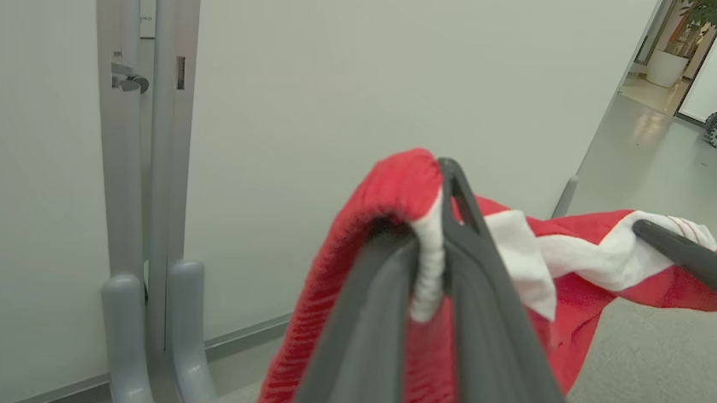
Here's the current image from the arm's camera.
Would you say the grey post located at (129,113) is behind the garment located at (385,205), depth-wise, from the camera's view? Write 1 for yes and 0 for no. 1
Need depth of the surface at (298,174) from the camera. Looks like 0.556 meters.
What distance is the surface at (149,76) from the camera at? Approximately 0.404 meters.
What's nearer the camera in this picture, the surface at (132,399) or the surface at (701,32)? It looks like the surface at (132,399) is nearer.
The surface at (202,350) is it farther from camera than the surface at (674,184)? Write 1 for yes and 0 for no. 0
